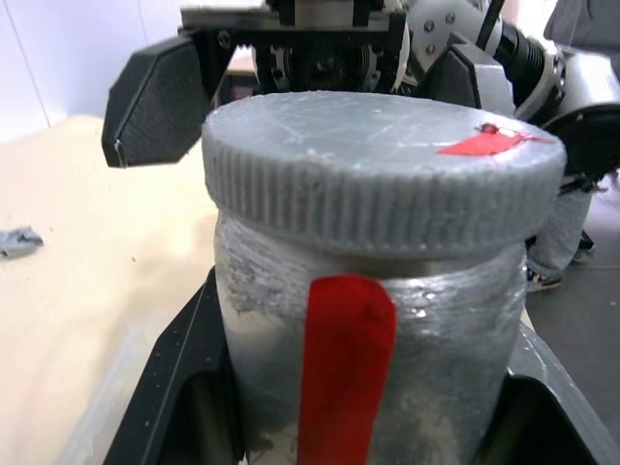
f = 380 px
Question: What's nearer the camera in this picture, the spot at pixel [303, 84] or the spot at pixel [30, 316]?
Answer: The spot at pixel [303, 84]

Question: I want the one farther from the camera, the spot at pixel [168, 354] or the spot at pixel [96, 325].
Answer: The spot at pixel [96, 325]

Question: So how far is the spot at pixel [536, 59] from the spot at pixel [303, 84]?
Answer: 19.6 cm

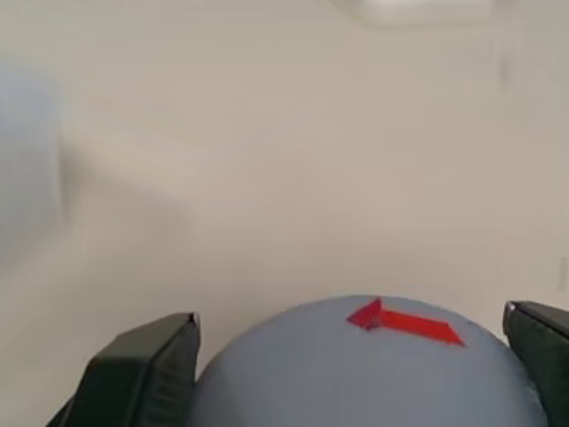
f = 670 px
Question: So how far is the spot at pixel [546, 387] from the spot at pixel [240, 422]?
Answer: 3.9 cm

